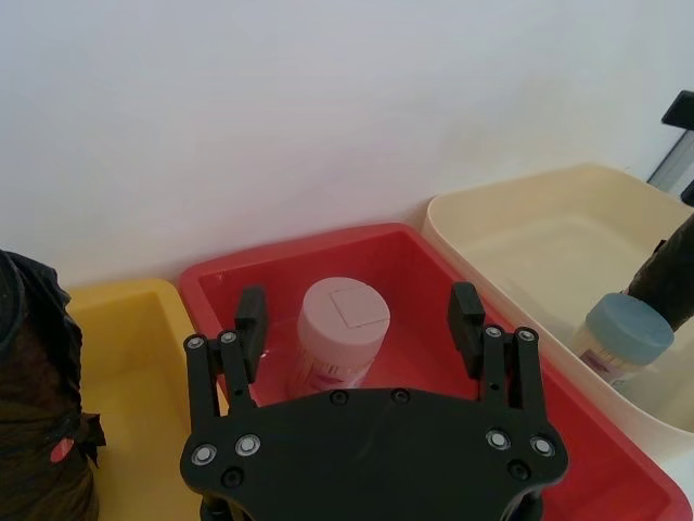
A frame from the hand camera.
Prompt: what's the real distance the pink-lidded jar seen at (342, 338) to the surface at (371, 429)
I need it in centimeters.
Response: About 11.4 centimeters.

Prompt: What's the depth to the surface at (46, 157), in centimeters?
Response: About 17.5 centimeters from the camera.

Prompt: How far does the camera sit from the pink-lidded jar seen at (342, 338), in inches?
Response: About 8.9 inches from the camera.

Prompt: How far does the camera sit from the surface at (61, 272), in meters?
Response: Looks like 0.206 meters.

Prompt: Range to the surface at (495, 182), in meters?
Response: 0.446 meters.

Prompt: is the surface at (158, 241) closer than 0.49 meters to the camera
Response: yes

